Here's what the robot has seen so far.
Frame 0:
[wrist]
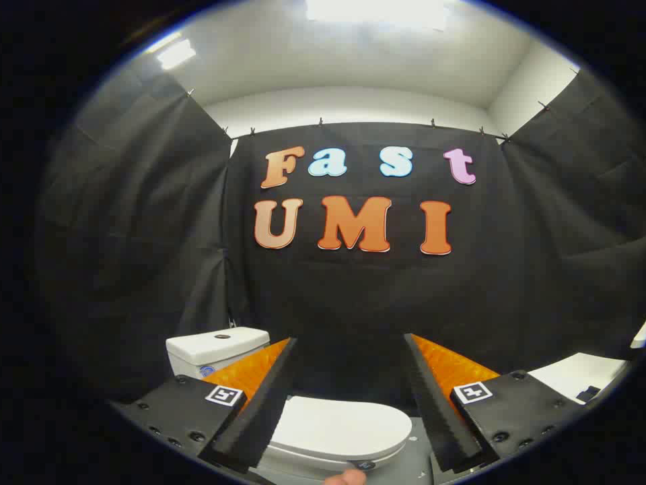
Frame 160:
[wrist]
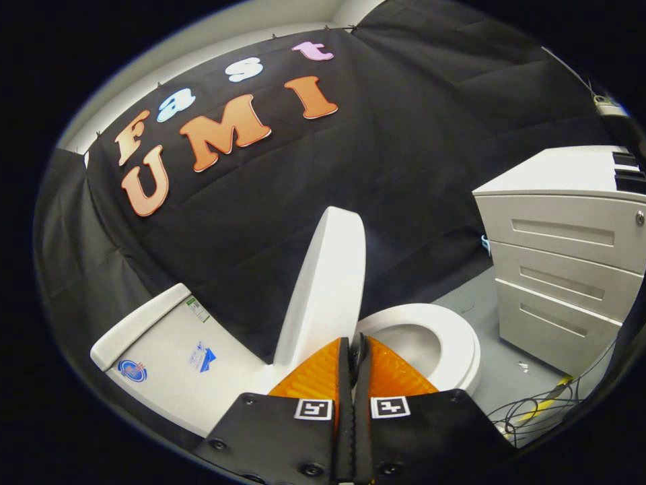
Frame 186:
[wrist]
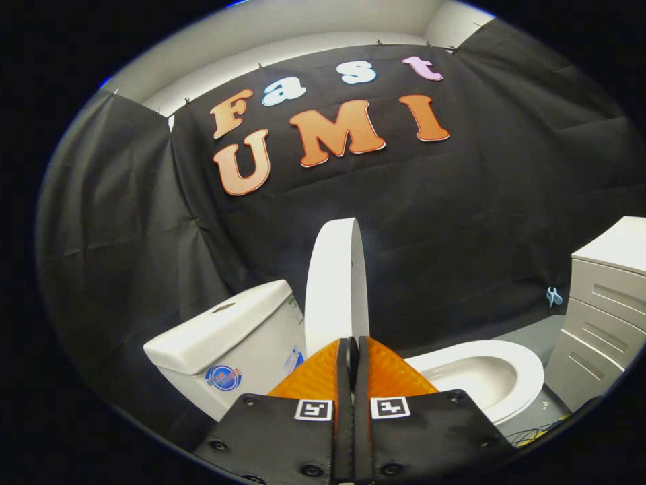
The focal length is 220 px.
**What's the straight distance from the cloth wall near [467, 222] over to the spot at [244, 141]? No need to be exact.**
About 124 cm.

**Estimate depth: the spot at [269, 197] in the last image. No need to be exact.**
About 105 cm.

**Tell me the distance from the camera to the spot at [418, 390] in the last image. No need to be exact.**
About 7 cm.

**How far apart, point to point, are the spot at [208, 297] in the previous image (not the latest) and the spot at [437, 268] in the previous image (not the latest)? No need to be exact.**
About 129 cm.

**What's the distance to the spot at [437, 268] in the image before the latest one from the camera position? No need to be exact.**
About 111 cm.

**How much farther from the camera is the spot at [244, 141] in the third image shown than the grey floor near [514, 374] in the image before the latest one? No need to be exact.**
65 cm.

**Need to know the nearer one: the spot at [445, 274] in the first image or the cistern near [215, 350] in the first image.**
The cistern near [215, 350] in the first image.

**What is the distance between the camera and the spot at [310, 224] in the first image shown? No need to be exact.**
About 128 cm.

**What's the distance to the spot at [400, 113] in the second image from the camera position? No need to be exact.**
About 90 cm.

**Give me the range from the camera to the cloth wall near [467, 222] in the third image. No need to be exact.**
About 87 cm.

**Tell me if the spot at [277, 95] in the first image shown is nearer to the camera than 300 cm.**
Yes.

